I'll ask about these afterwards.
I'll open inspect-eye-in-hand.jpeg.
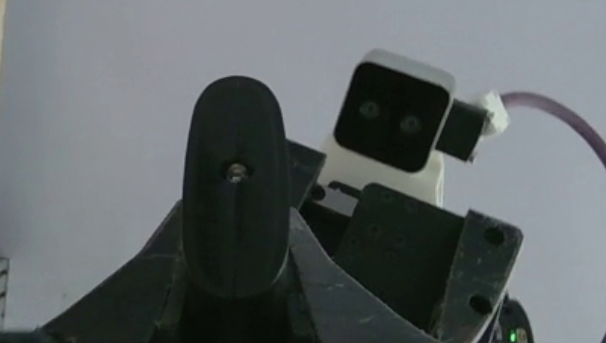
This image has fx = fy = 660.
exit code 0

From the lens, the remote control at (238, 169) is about 9.6 cm away.
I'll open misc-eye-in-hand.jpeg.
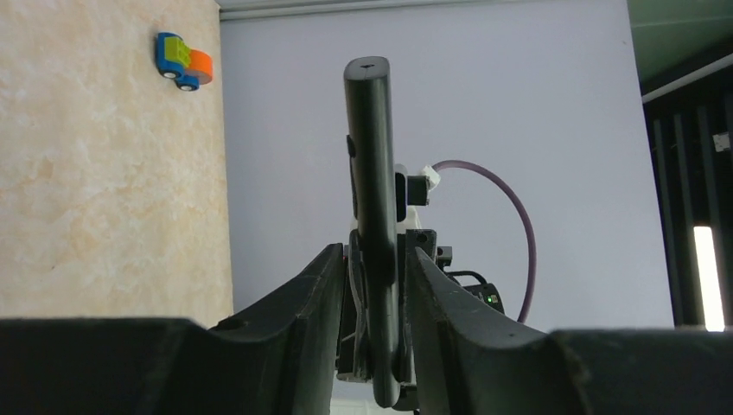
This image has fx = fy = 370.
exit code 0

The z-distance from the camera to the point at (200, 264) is 62.5 cm.
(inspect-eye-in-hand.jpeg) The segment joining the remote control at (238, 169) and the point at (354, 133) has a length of 19.2 cm.
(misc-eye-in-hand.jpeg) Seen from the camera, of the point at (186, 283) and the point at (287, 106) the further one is the point at (287, 106).
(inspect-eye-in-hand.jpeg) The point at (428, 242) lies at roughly 25.7 cm from the camera.
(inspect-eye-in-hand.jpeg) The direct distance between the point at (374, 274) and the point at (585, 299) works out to 73.0 cm.
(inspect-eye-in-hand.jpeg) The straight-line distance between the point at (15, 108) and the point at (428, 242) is 68.4 cm.
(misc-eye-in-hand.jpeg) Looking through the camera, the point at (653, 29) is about 146.6 cm away.
